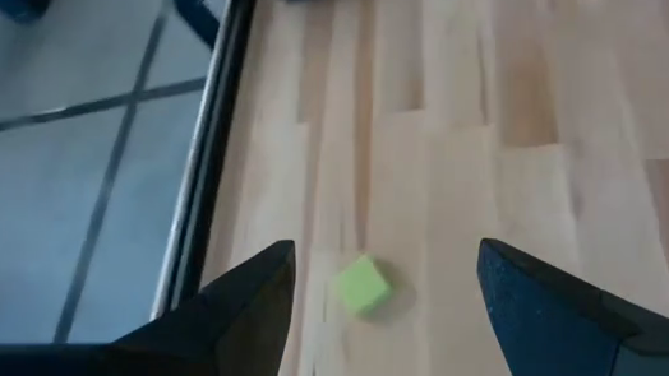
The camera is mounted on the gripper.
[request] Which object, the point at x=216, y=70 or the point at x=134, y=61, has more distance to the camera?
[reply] The point at x=134, y=61
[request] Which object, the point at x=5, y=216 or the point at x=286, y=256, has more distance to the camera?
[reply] The point at x=5, y=216
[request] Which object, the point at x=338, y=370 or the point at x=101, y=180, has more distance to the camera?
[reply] The point at x=101, y=180
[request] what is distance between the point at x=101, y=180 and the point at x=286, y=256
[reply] About 2.15m
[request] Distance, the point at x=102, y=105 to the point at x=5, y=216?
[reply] About 0.73m
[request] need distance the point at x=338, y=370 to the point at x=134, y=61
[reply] About 2.40m
